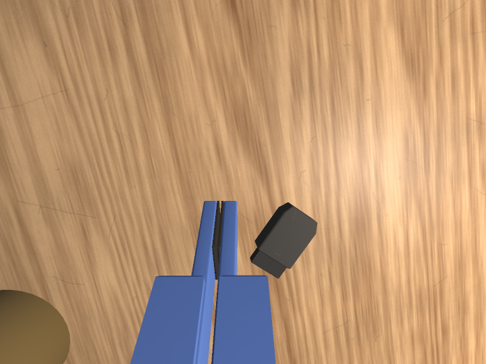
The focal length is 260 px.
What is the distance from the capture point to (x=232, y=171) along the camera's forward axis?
0.519 feet

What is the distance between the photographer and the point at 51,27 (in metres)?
0.136

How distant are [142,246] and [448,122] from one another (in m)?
0.210

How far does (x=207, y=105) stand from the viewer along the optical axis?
0.150 metres

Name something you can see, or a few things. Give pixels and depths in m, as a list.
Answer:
- plug (283, 239): 0.154 m

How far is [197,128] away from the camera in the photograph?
0.498 ft

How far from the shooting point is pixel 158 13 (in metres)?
0.140

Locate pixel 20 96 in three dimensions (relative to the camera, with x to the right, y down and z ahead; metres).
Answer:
(-0.120, -0.046, 0.139)

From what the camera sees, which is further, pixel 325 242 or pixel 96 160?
pixel 325 242

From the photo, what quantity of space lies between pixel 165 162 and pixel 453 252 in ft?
0.679

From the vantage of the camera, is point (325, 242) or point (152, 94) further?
point (325, 242)

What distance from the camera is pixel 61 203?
150mm

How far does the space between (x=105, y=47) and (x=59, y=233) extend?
10.9 centimetres

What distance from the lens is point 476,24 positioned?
16.0 centimetres

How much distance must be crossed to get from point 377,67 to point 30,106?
0.657ft

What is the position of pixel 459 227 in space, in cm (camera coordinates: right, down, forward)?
(15.1, 3.2, 18.1)

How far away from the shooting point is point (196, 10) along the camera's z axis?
14.2 centimetres
